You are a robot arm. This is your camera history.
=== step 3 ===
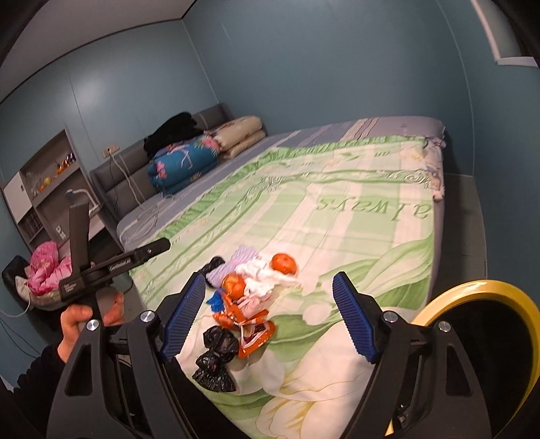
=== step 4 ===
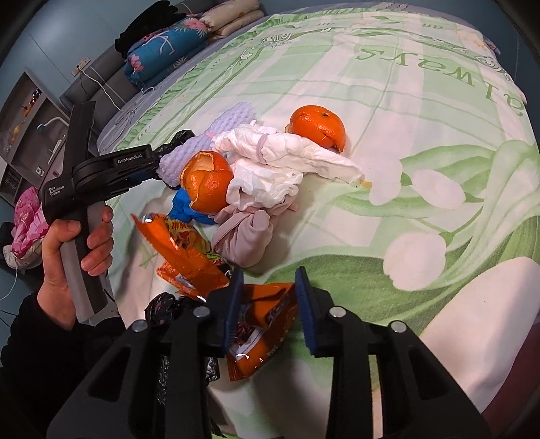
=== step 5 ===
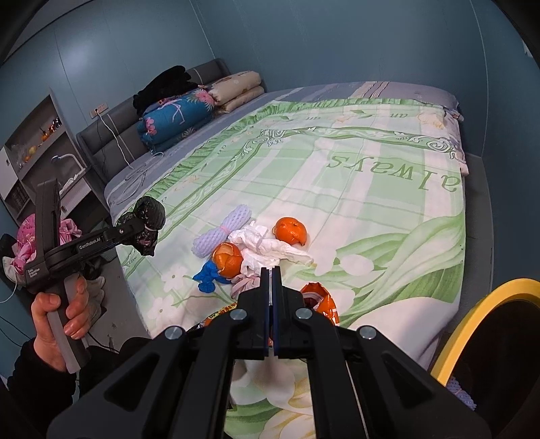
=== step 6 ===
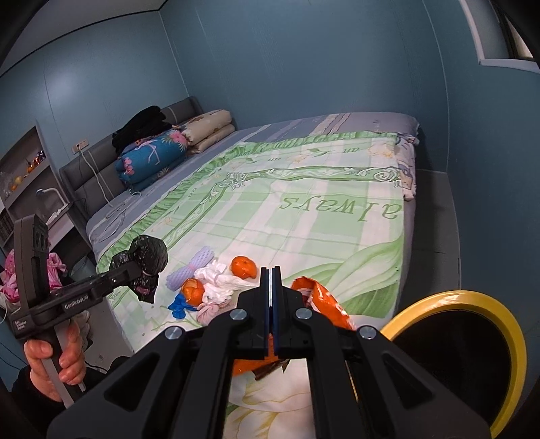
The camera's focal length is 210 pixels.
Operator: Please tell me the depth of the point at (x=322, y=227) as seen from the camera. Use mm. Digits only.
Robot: 479
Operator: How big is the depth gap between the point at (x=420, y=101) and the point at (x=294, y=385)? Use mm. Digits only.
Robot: 780
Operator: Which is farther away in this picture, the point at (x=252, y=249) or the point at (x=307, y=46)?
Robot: point at (x=307, y=46)
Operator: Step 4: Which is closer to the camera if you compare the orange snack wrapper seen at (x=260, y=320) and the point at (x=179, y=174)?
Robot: orange snack wrapper seen at (x=260, y=320)
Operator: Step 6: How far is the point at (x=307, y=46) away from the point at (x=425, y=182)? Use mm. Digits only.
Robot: 1384
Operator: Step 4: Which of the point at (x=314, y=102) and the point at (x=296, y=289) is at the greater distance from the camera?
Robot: point at (x=314, y=102)
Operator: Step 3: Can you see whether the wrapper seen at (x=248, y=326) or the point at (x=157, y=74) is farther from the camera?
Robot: point at (x=157, y=74)
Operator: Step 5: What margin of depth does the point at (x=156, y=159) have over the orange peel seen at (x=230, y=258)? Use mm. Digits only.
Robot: 1005
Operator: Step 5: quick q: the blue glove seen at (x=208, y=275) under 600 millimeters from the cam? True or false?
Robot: true
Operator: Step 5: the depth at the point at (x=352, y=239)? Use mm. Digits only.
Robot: 325
